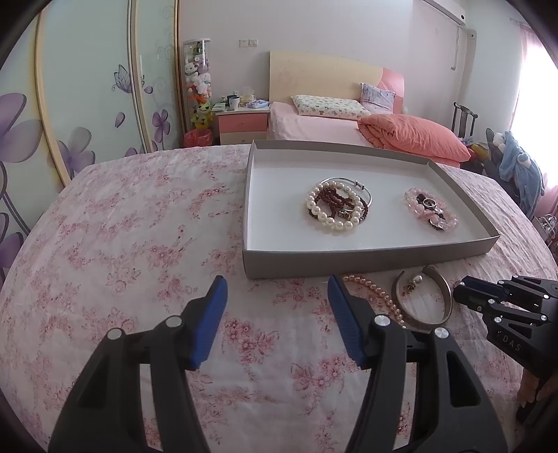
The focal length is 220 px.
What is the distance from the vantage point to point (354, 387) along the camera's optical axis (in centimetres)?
10.6

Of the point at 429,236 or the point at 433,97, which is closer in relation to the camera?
the point at 429,236

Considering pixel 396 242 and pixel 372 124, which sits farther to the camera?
pixel 372 124

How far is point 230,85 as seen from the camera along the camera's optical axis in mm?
1716

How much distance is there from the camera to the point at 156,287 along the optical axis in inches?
6.05

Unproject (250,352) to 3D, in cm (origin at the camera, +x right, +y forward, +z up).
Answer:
(-1.8, 12.5, -8.3)

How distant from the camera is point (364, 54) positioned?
1.531m

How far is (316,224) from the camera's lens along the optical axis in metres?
0.215

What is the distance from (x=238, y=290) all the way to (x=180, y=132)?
215.0 centimetres

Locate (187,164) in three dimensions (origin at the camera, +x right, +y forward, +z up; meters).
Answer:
(-0.145, 0.309, 0.100)

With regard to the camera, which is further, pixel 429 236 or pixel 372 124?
pixel 372 124

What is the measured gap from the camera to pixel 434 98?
5.946 ft

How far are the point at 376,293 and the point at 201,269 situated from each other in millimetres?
150

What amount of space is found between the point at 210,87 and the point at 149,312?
2.098m

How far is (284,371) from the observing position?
0.116 meters

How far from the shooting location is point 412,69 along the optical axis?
1.586m
